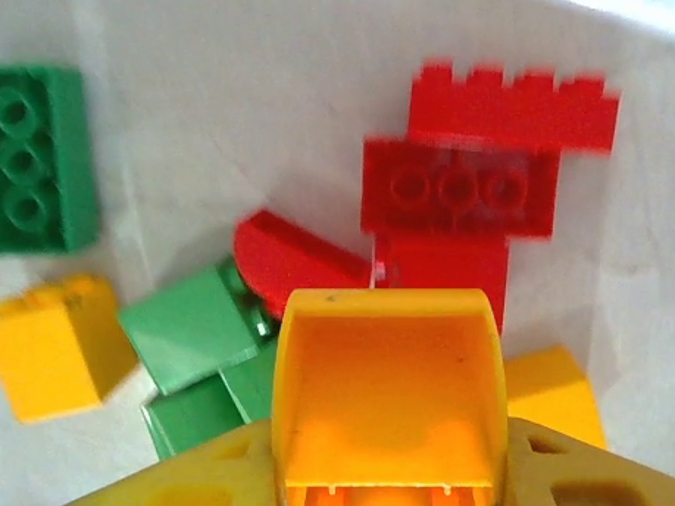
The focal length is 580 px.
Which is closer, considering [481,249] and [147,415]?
[481,249]

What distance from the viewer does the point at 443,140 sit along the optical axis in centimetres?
17.5

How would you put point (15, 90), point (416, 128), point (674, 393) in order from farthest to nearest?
1. point (674, 393)
2. point (15, 90)
3. point (416, 128)

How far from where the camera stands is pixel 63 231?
20.8 centimetres

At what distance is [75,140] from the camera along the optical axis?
0.672 feet

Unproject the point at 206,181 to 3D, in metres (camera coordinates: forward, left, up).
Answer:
(0.216, 0.048, 0.026)

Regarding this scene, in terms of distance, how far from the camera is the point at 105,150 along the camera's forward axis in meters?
0.217

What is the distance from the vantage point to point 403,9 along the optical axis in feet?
0.645

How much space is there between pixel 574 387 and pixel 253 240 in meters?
0.116

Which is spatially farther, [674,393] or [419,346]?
[674,393]

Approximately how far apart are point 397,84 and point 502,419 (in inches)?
5.97

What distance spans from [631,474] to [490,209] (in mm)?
126

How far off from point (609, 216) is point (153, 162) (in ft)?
0.554

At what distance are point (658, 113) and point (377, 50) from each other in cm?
10.3

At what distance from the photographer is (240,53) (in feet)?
0.673

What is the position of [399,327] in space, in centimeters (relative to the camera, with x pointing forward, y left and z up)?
(8.4, -0.9, -1.1)

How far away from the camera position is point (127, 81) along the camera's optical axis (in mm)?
211

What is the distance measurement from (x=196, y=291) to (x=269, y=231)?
3.1cm

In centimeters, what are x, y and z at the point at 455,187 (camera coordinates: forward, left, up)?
(18.8, -3.9, 2.2)

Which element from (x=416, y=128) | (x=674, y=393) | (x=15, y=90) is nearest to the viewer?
(x=416, y=128)

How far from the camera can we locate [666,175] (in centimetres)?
20.0

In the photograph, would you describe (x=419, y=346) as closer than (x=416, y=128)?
Yes

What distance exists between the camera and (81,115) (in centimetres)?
20.9
